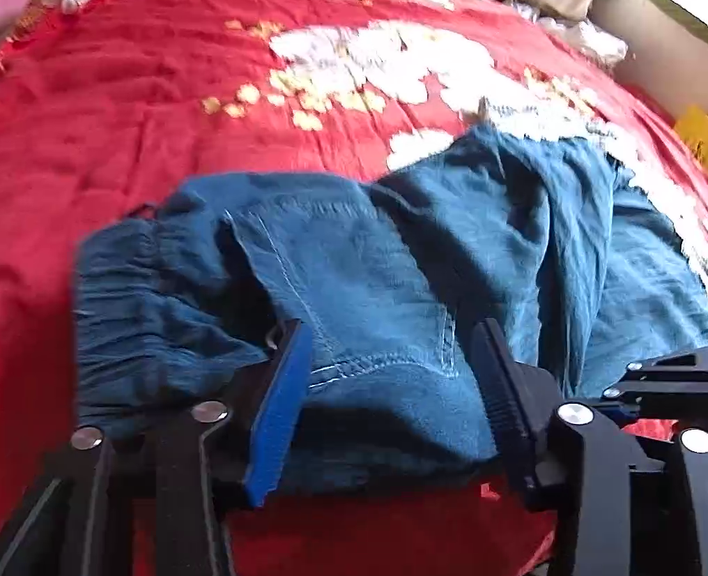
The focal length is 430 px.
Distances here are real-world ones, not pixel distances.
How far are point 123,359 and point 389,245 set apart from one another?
137mm

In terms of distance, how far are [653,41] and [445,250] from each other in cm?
191.6

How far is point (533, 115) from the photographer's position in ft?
1.263

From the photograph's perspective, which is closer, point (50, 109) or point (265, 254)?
point (265, 254)

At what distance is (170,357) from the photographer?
15.3cm

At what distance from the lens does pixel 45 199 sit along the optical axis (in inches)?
8.49

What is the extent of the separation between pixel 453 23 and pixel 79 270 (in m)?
0.608

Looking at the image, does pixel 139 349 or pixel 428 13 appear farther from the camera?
pixel 428 13

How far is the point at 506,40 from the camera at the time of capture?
0.549 metres

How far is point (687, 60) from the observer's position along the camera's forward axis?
3.834 feet

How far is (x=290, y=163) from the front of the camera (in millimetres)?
276

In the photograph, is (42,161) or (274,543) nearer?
(274,543)

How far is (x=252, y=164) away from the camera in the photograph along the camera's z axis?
268 mm

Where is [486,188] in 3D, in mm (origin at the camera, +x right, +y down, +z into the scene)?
(86, -64, 266)

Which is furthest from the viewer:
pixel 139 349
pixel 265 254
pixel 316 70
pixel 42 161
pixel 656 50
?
pixel 656 50

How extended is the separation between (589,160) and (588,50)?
135.2 centimetres

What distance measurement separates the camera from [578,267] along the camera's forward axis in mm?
247

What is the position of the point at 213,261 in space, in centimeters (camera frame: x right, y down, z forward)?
(-5.9, -1.0, 17.4)

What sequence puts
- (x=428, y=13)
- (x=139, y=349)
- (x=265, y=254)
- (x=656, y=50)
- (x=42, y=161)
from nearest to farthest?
(x=139, y=349)
(x=265, y=254)
(x=42, y=161)
(x=428, y=13)
(x=656, y=50)

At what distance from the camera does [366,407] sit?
159 millimetres

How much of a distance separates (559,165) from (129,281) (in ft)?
0.966

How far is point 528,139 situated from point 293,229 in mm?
221

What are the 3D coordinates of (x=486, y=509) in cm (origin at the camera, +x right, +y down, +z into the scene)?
(6.2, 11.2, 18.7)
